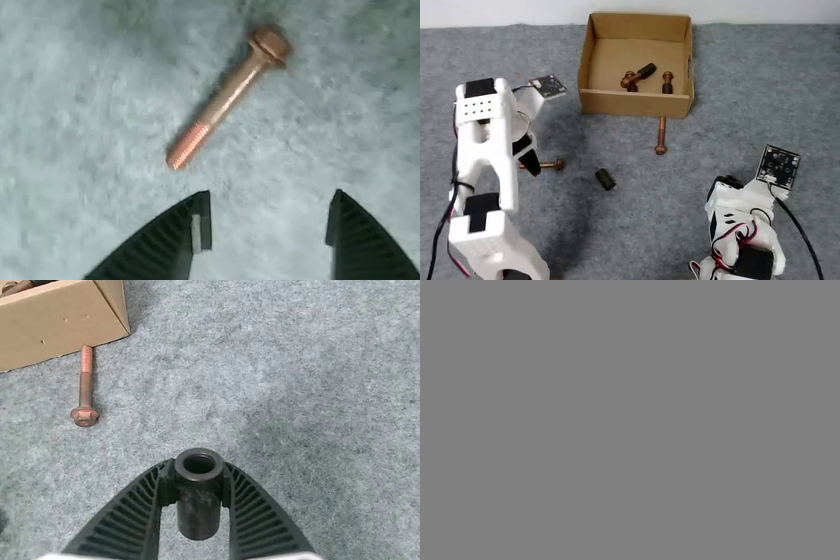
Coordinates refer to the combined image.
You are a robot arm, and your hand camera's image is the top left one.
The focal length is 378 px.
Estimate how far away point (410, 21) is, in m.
0.16
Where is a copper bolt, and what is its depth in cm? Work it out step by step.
Pixel: (226, 96)
Edge pixels: (177, 139), (282, 36)
Size in pixels = √((282 - 177)² + (139 - 36)²) = 147 px
True size ≈ 6.5 cm
Distance from the camera = focal length · true size / size in pixels = 378 · 6.5 / 147 = 16.7 cm
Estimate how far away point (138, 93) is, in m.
0.17
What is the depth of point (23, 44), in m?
0.15
